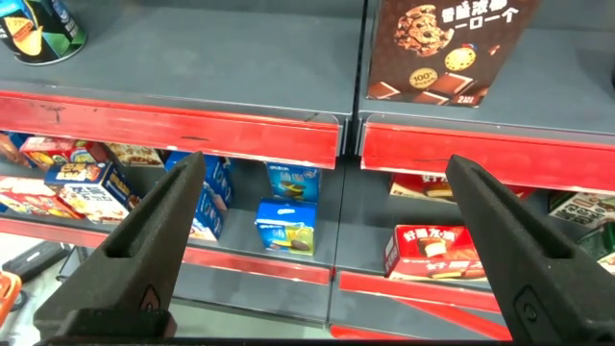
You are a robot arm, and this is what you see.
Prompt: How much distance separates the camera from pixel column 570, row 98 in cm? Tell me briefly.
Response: About 25.4 cm.

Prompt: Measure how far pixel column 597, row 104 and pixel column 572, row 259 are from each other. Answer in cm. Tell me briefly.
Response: approx 25.3 cm

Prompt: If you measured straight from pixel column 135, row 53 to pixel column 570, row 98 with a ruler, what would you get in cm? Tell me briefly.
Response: 40.0 cm or so.

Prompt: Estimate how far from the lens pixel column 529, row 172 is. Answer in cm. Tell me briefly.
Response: Close to 25.2 cm.

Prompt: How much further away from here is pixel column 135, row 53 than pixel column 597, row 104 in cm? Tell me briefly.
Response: Around 7.2 cm, I think.

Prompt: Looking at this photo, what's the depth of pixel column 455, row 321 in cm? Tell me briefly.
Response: 84.2 cm from the camera.

